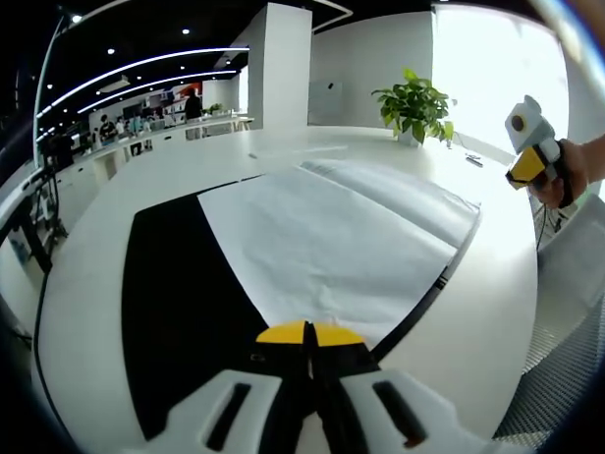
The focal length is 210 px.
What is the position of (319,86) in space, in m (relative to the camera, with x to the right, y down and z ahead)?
(0.275, -2.401, 2.957)

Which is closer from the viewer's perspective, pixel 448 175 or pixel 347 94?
pixel 448 175

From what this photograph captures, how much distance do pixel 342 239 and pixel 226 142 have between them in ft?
2.130

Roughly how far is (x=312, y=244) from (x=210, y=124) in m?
2.499

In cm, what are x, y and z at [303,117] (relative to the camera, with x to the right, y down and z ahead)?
(1.2, -166.9, 284.6)

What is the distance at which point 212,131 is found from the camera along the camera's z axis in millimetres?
3606

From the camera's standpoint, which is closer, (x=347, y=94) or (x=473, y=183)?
(x=473, y=183)

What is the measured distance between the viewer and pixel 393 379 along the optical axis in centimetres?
4.9

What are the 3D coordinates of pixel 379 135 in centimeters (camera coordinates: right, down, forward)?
(41.7, -50.1, 99.3)

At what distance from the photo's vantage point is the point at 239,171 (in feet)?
1.250

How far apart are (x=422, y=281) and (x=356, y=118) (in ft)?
10.754

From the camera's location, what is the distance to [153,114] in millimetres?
3249

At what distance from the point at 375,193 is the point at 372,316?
0.613ft

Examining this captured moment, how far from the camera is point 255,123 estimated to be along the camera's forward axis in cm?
268.8

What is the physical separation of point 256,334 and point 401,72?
10.224 ft

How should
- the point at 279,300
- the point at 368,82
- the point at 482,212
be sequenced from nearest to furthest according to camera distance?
the point at 279,300 → the point at 482,212 → the point at 368,82

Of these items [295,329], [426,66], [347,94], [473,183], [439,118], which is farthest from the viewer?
[347,94]

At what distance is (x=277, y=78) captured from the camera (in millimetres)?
2275

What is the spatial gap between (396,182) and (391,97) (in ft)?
2.334

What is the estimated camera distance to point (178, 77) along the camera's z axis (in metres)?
4.360

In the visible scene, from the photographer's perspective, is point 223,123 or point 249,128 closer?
point 223,123

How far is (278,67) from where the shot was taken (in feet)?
7.157

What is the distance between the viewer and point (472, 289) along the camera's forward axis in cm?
13.7
